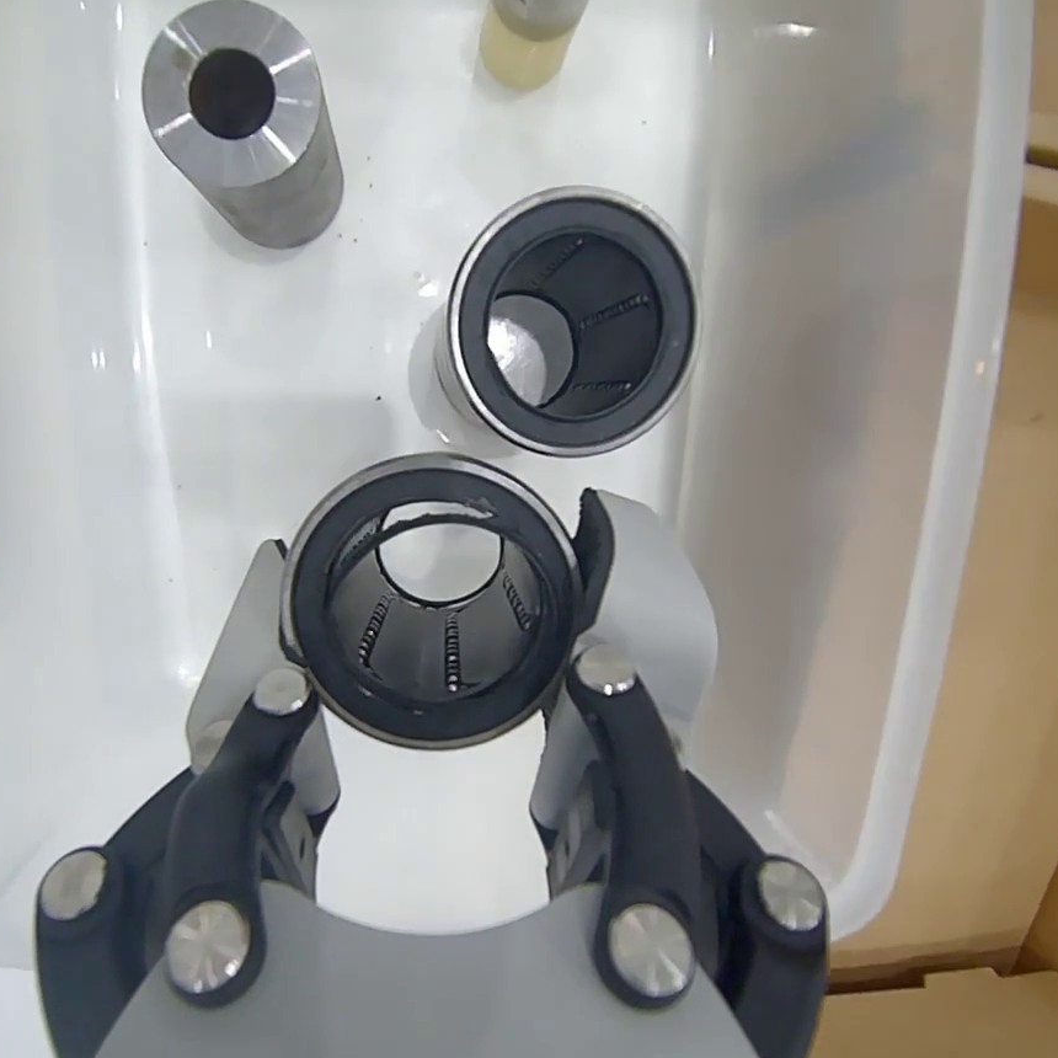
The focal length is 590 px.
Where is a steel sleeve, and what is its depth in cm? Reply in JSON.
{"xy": [241, 121], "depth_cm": 12.9}
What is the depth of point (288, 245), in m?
0.171
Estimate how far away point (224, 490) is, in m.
0.190
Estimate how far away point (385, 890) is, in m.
0.229
